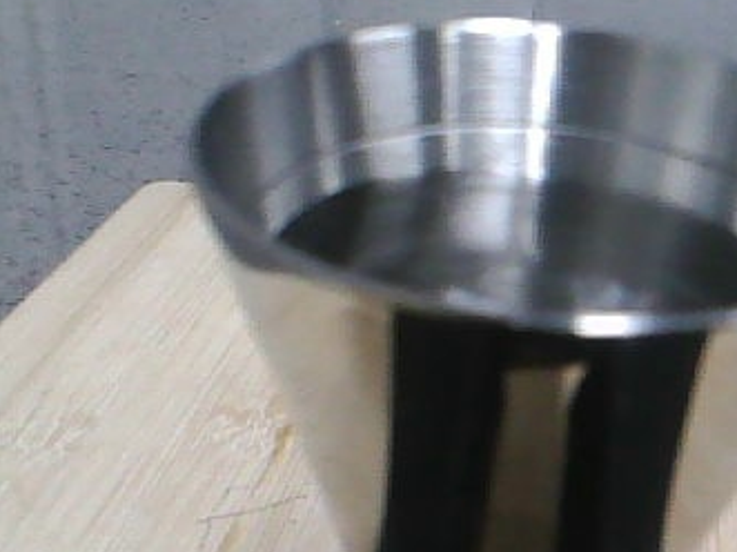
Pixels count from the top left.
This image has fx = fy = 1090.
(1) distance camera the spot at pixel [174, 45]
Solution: 19.0 inches
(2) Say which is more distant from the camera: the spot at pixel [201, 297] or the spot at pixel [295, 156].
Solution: the spot at pixel [201, 297]
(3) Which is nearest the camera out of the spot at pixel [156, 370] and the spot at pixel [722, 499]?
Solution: the spot at pixel [722, 499]
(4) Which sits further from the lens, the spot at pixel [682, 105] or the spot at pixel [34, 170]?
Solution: the spot at pixel [34, 170]
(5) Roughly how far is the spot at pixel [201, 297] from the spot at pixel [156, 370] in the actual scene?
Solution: 1.2 inches
